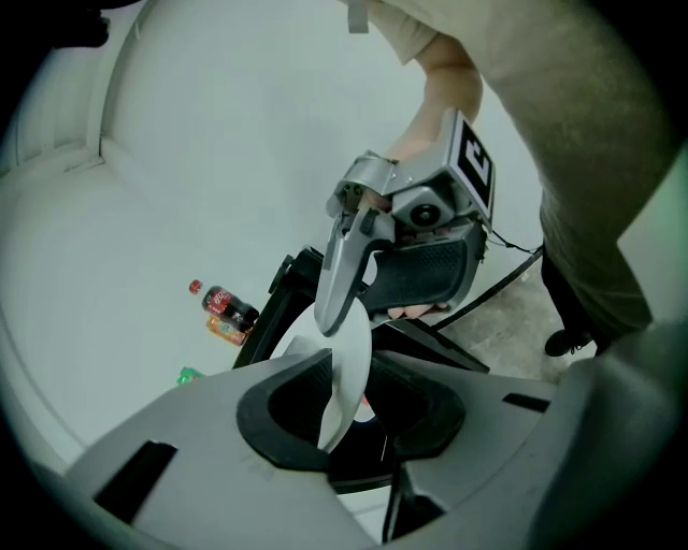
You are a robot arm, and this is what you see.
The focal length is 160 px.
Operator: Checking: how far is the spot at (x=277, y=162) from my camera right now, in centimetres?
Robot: That's 48.8 cm.
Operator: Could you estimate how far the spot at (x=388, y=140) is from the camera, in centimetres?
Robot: The camera is 43.7 cm from the spot at (x=388, y=140).
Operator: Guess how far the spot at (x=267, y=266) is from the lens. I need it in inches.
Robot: That's 29.2 in.
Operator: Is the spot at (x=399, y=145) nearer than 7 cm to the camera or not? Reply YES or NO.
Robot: NO
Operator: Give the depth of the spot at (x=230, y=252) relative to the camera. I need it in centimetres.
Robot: It's roughly 69.3 cm from the lens.
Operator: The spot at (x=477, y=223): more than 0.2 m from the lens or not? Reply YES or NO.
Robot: NO
